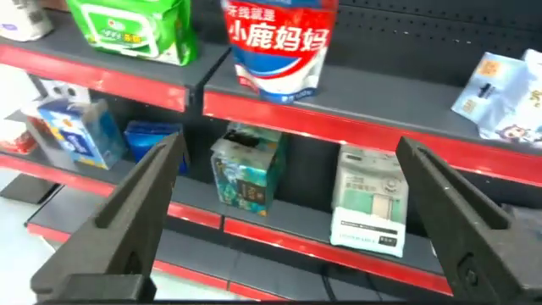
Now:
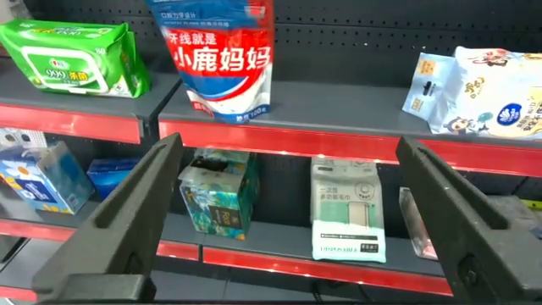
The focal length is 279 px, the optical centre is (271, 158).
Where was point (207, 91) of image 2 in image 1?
[257, 67]
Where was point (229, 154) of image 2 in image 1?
[261, 131]
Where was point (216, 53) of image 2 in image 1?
[273, 31]
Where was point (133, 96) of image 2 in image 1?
[180, 63]
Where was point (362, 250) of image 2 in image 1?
[380, 242]
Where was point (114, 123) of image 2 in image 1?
[162, 88]
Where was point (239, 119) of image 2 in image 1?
[284, 99]
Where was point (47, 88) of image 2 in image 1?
[100, 47]
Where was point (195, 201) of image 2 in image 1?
[223, 173]
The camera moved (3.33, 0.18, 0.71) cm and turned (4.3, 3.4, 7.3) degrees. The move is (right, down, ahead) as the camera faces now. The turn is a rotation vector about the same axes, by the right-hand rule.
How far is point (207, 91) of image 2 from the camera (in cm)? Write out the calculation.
Match in image 1: (257, 67)
Lens distortion: small
Corrected for the turn = (257, 67) rotated by (-4.3, -3.4, -7.3) degrees = (231, 93)
Shift in x = 231 - 207 = 24 px
Pixels from centre = 231 - 271 = -40 px
Depth = (focal length · move right - pixels from centre · move ahead) / shift = (279 · 3.33 - (-40) · 0.71) / 24 = (929.07 - (-28.4)) / 24 = 957.47 / 24 = 39.9 cm
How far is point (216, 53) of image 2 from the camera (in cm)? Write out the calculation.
Match in image 1: (273, 31)
Lens distortion: small
Corrected for the turn = (273, 31) rotated by (-4.3, -3.4, -7.3) degrees = (242, 57)
Shift in x = 242 - 216 = 26 px
Pixels from centre = 242 - 271 = -29 px
Depth = (focal length · move right - pixels from centre · move ahead) / shift = (279 · 3.33 - (-29) · 0.71) / 26 = (929.07 - (-20.59)) / 26 = 949.66 / 26 = 36.5 cm
